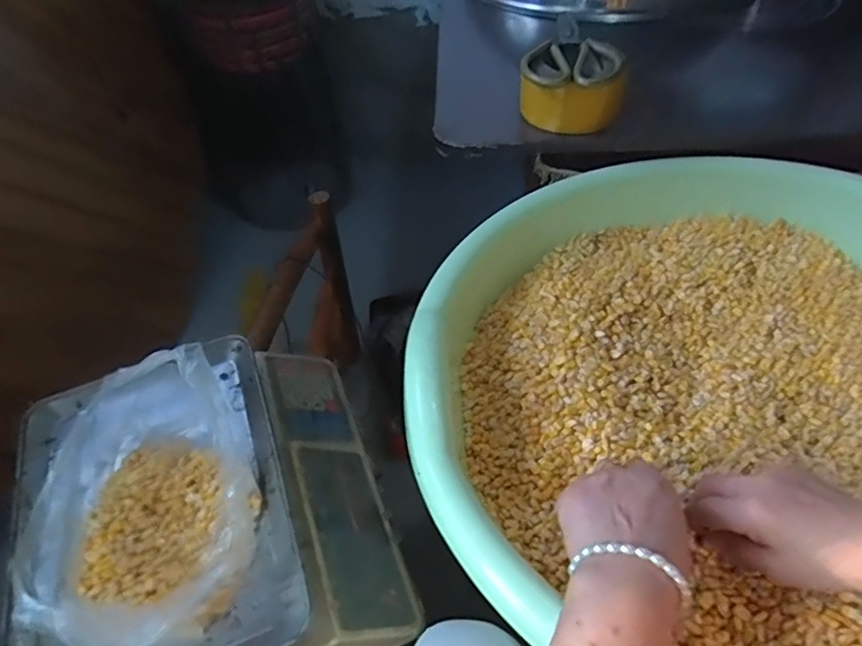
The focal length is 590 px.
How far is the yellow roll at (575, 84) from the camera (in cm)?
70.2
